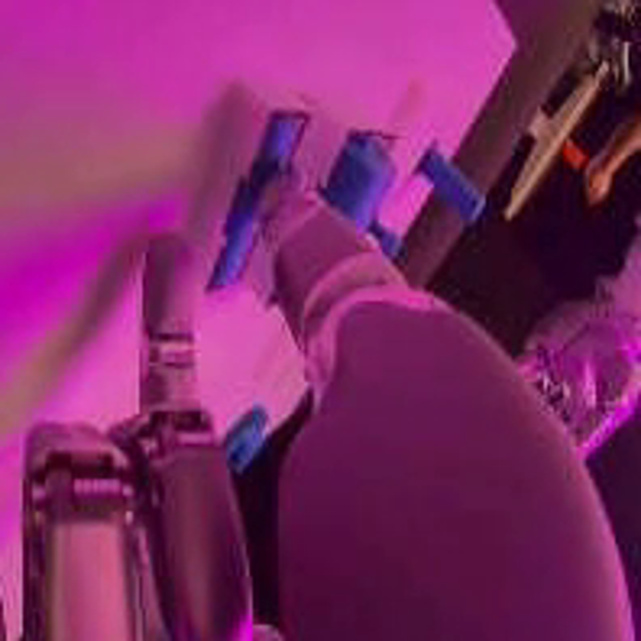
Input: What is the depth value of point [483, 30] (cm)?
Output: 23
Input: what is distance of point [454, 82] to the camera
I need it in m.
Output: 0.24
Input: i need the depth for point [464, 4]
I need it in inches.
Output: 7
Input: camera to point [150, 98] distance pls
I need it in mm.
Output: 91
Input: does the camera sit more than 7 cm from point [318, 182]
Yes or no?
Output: yes
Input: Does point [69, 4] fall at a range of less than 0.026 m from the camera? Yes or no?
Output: no
